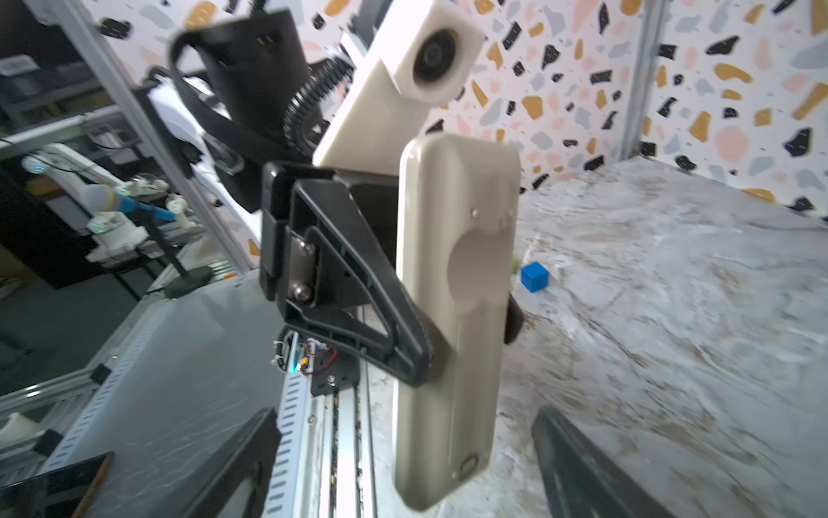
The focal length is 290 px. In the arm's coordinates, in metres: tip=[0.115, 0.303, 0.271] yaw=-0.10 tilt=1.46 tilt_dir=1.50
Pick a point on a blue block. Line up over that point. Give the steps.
Blue block: at (533, 272)
Where the gripper would land: (417, 454)
Offset right in the image ≈ 0.157 m
Offset up in the image ≈ 0.312 m
Image right, in the arm's axes = (cos(yaw), sin(yaw)) = (cos(-0.10), sin(-0.10)) = (0.995, -0.100)
Image up, in the arm's axes = (-sin(yaw), cos(yaw)) = (0.100, 0.995)
Move = offset right · image right + offset up · image up = 0.157 · (0.995, -0.100) + 0.312 · (0.100, 0.995) = (0.187, 0.295) m
Goal = tip + move = (0.115, 0.303) + (0.187, 0.295) = (0.302, 0.598) m
Distance to move = √(0.187² + 0.295²) = 0.349 m
Lined up to begin with (within 0.02 m)? 0.349 ≥ 0.02, so no
